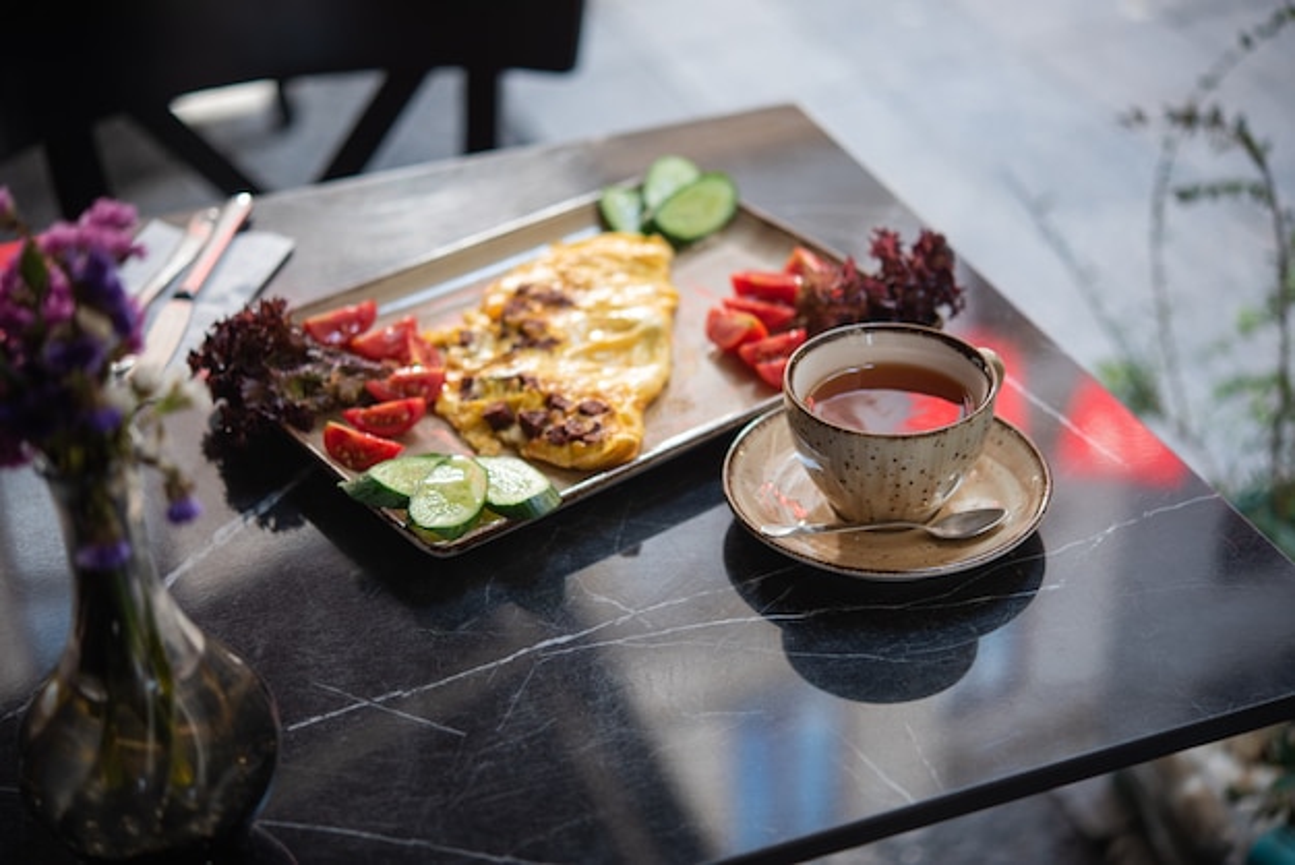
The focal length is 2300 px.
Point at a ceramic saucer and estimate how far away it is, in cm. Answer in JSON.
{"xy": [882, 553], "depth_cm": 107.3}
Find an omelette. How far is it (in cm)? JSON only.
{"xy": [565, 352], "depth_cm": 121.3}
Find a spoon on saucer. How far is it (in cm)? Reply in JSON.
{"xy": [934, 528], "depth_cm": 107.8}
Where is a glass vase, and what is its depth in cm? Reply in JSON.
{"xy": [139, 700], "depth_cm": 89.8}
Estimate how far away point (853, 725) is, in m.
0.999
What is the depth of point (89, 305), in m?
0.833
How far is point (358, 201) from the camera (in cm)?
137.0
